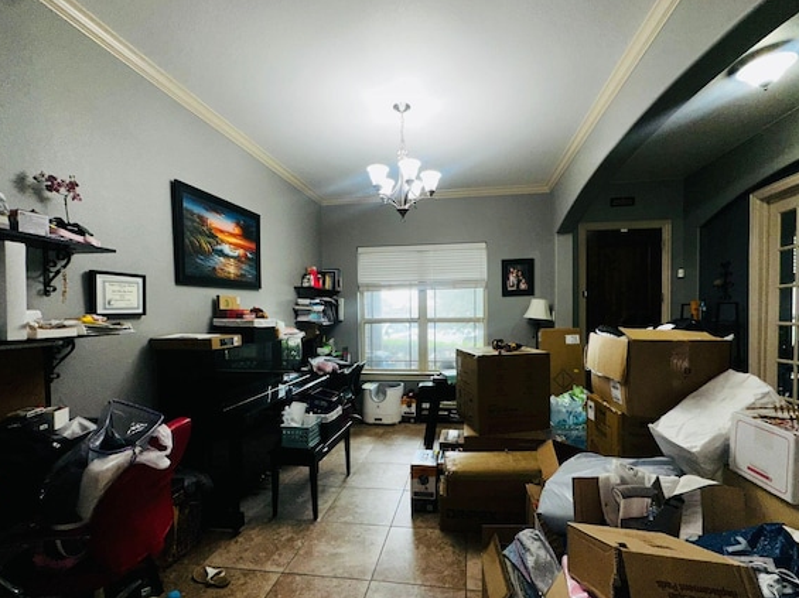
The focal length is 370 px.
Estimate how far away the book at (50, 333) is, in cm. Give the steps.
Endpoints: (28, 333), (78, 332)
Real size ≈ 19.4 cm
Size in pixels = √((78 − 28)² + (333 − 332)²) = 50 px
Depth = focal length × real size / size in pixels = 370 × 19.4 / 50 = 143.6 cm
